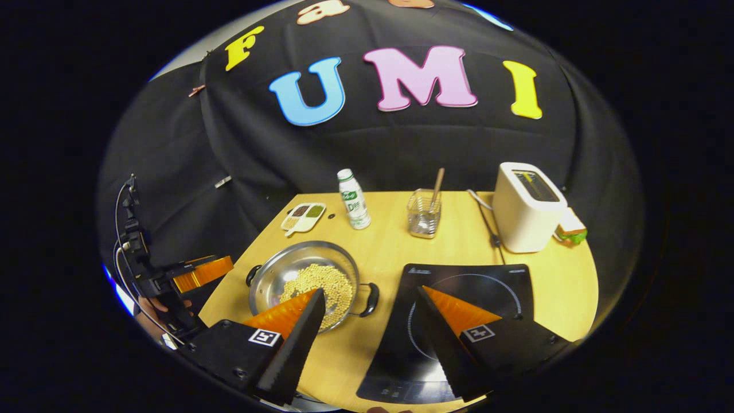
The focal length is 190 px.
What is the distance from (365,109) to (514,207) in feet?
2.076

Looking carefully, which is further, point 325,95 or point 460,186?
point 460,186

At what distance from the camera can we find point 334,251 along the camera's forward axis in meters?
0.436

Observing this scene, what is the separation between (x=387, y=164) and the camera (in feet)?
2.530

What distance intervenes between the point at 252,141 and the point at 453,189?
986mm

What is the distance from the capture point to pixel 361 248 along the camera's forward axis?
50.8cm

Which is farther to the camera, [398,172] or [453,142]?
[398,172]

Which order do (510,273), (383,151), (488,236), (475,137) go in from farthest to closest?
(383,151) → (475,137) → (488,236) → (510,273)

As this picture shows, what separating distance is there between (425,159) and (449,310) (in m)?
0.709

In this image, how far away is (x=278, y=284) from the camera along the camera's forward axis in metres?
0.416

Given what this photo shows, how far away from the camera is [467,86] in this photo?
1.422 feet

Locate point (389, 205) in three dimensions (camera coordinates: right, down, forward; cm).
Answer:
(7.8, -2.3, 65.1)

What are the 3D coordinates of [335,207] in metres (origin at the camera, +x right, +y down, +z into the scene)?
(-0.125, -0.015, 0.712)

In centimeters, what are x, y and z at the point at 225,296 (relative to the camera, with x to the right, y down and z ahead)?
(-51.6, 35.0, 44.5)

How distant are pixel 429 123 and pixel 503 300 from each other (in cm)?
66.8

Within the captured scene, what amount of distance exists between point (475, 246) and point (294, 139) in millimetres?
846

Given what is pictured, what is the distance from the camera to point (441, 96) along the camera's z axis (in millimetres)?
495

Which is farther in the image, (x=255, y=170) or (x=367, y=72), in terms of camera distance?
(x=255, y=170)

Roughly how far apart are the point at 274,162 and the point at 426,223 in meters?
0.766

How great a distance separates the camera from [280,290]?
0.409m

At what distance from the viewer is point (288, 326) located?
0.264ft

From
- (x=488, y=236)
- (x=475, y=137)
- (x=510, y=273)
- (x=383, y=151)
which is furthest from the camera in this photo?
(x=383, y=151)

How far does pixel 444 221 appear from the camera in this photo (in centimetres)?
51.8
